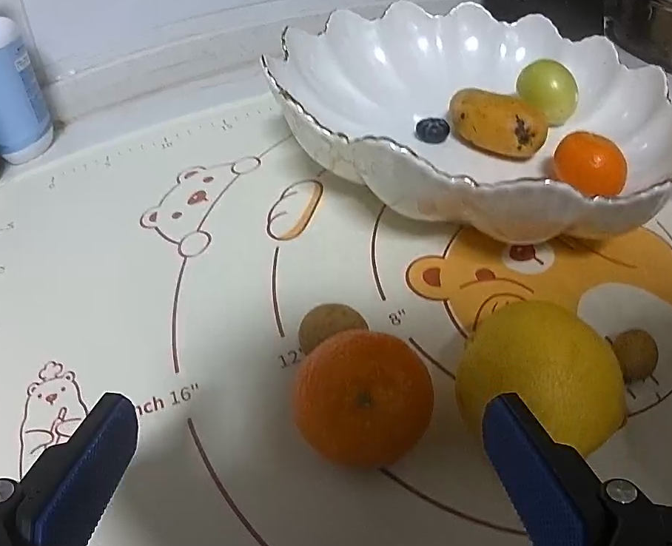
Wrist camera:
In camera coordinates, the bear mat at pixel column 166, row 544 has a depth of 13.4 cm.
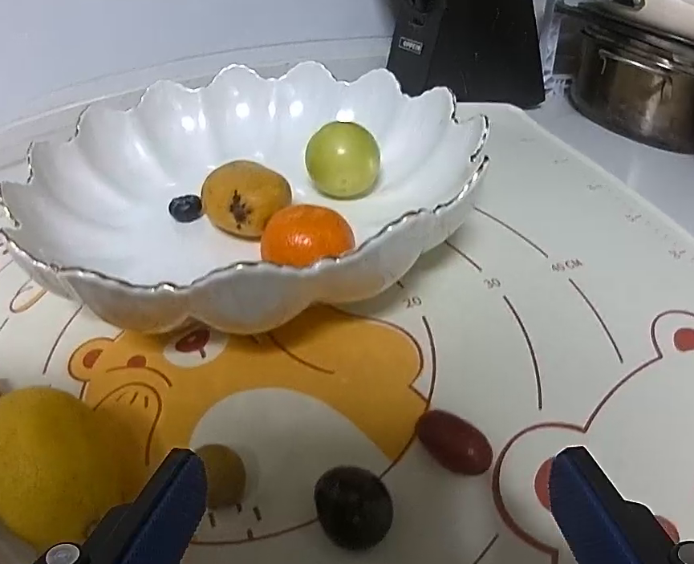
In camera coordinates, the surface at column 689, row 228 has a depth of 33.1 cm.
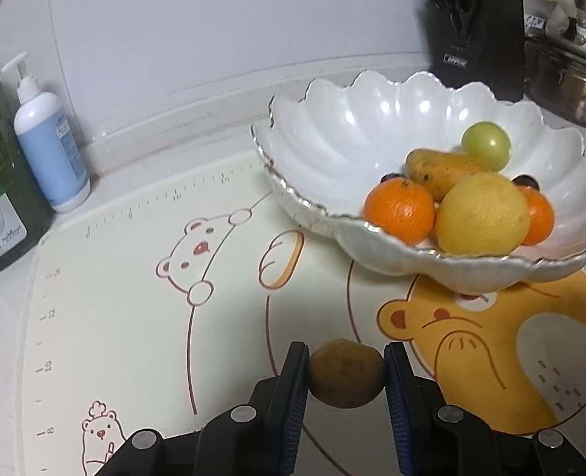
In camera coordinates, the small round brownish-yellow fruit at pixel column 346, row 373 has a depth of 9.9 cm.
